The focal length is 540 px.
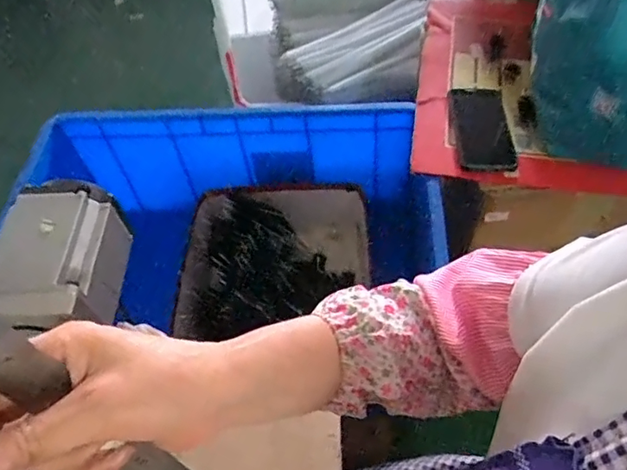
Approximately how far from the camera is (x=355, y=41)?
998 millimetres

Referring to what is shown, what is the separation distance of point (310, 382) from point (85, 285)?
178 mm

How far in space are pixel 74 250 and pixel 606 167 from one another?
2.139ft

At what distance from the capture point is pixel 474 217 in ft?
2.45

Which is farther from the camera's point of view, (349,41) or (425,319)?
(349,41)

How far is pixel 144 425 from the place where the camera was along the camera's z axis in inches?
10.38

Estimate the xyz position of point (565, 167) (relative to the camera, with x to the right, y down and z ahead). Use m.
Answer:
(0.341, -0.092, 0.711)

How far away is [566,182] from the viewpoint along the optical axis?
2.274 feet

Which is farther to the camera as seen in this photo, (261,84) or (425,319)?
(261,84)

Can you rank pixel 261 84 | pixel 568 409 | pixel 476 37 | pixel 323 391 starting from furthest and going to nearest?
pixel 261 84, pixel 476 37, pixel 323 391, pixel 568 409

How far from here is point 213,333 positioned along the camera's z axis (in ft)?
2.47

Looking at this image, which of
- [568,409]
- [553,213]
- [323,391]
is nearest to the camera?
[568,409]

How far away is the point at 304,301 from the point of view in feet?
2.44

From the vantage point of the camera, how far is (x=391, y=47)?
0.98 meters

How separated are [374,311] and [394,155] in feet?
1.78

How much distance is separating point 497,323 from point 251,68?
47.10 inches

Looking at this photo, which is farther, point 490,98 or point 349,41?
point 349,41

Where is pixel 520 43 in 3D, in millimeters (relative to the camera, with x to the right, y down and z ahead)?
(340, -315, 865)

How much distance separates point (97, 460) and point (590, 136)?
0.67 meters

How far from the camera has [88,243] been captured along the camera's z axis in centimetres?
40.2

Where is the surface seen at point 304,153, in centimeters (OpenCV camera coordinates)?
(-1.4, -13.4, 88.4)

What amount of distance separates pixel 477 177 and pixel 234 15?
0.99m

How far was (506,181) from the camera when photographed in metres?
0.70
